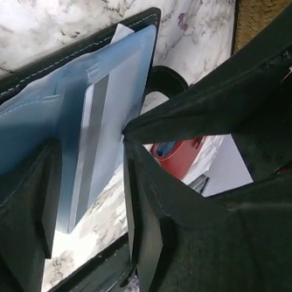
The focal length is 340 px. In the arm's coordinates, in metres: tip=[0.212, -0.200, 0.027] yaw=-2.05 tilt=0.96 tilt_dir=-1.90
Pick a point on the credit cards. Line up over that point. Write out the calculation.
Credit cards: pixel (106, 109)
Where the gripper would land: (82, 143)
Offset right in the image ≈ 0.019 m
Offset up in the image ≈ 0.005 m
Image right, in the arm's axes = (cos(yaw), sin(yaw)) = (cos(-2.05), sin(-2.05)) = (-0.461, -0.887)
Image up, in the arm's axes = (-sin(yaw), cos(yaw)) = (0.887, -0.461)
Move = offset right × image right + offset up × image up = 0.019 × (-0.461, -0.887) + 0.005 × (0.887, -0.461) = (-0.004, -0.019) m
Target = tip + move = (0.212, -0.200) + (-0.004, -0.019) = (0.208, -0.219) m
Distance to move = √((-0.004)² + (-0.019)²) = 0.019 m
Lined up to begin with (within 0.02 m)? 0.019 < 0.02, so yes
